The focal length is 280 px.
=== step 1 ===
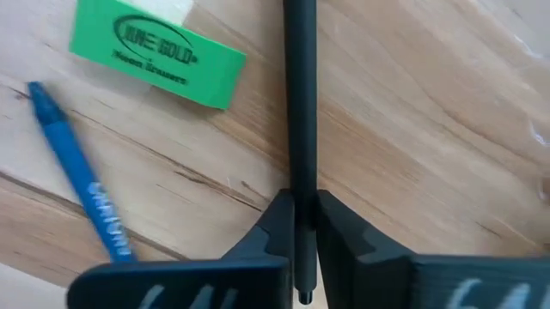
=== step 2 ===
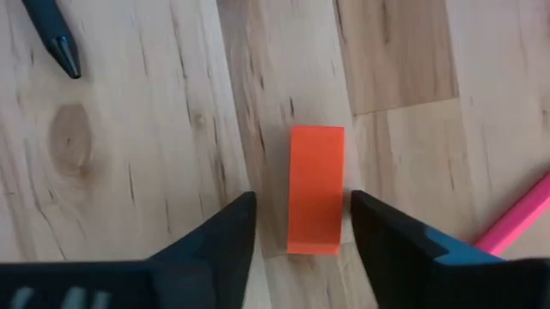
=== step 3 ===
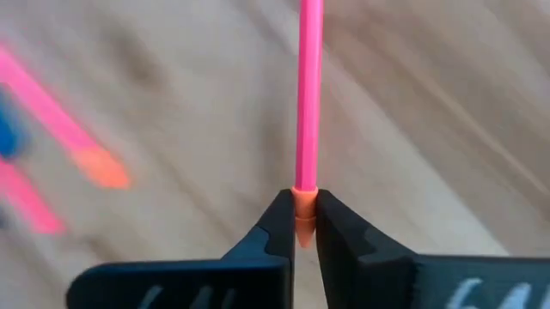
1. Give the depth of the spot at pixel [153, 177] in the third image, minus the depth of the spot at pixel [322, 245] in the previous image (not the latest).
4.8 centimeters
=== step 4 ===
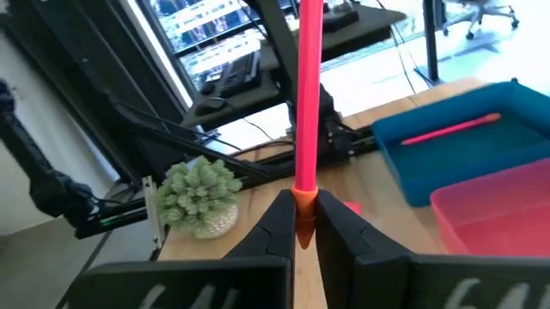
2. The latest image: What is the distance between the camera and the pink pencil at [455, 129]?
53.4 centimeters
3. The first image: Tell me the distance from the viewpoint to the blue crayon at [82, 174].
10.0 centimeters
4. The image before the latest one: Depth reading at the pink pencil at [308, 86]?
9.0 centimeters
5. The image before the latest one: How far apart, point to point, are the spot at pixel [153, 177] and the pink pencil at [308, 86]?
9.6 centimeters
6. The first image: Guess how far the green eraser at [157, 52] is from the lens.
8.4 centimeters
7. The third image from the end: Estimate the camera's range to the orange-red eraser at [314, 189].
9.0 centimeters
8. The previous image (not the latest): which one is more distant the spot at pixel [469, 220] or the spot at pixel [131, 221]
the spot at pixel [131, 221]
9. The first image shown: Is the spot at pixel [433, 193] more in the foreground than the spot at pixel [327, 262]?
no
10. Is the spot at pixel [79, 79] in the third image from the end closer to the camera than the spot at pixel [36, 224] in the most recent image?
yes
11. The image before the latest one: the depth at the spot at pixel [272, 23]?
10.7 centimeters
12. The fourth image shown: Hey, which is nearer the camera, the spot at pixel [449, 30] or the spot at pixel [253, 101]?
the spot at pixel [253, 101]
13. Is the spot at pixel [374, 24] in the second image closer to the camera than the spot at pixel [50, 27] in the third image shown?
yes
